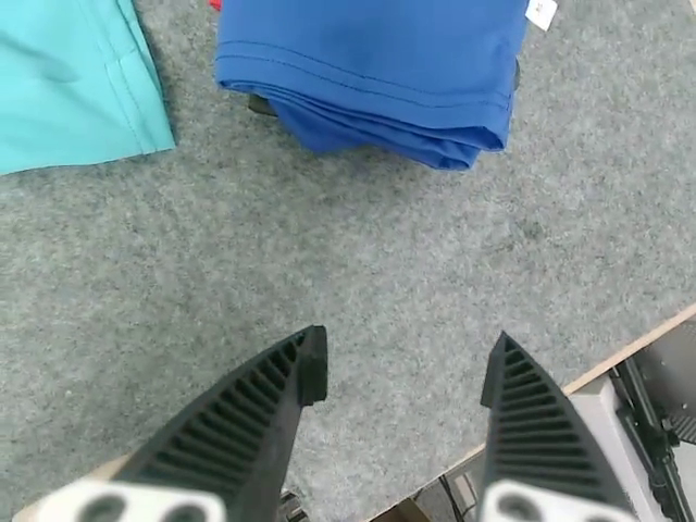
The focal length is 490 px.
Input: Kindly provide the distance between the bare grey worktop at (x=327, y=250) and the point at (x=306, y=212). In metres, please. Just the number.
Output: 0.025
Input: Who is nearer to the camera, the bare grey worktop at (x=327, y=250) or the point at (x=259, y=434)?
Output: point at (x=259, y=434)
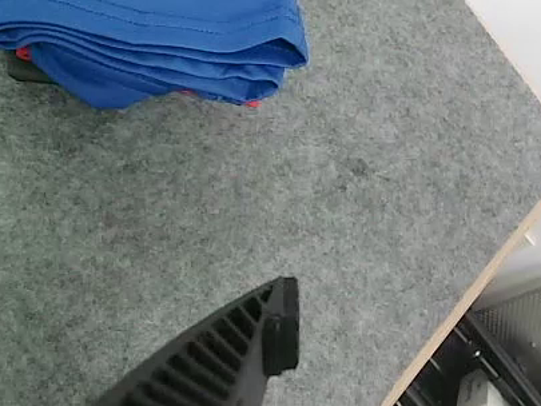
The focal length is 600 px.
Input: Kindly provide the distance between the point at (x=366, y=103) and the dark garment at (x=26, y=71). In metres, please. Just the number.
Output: 0.198
